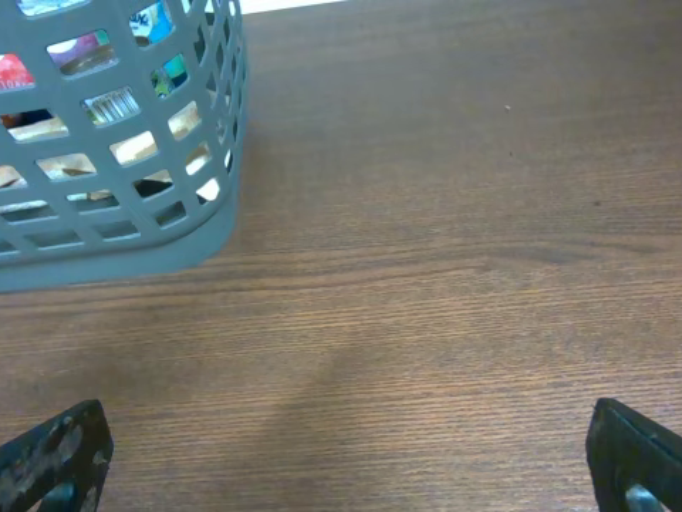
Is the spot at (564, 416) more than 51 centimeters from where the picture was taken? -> nope
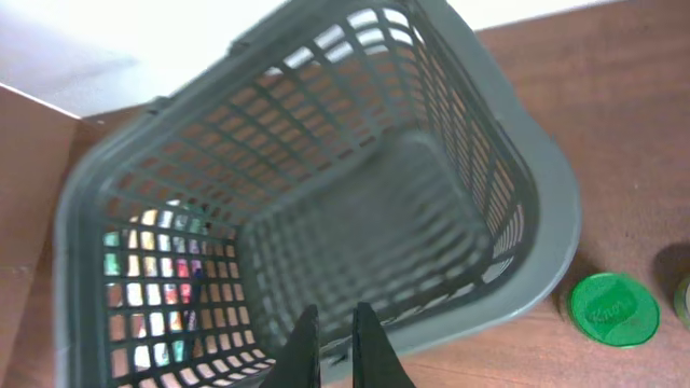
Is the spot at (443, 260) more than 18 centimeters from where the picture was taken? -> yep
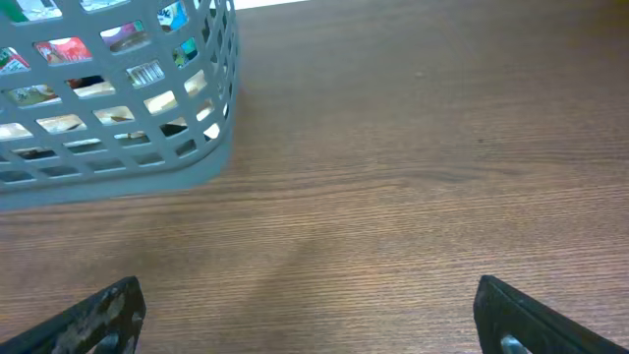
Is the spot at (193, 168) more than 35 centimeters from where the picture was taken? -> nope
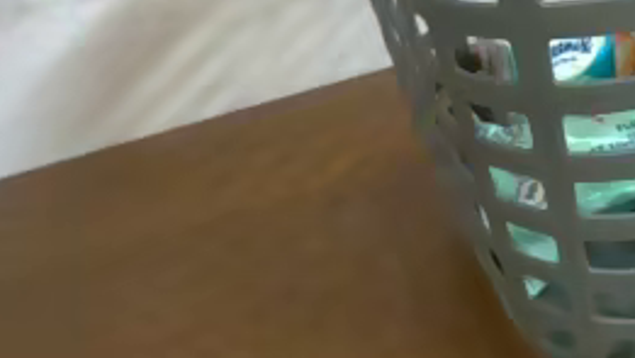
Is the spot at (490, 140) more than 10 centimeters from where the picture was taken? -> yep
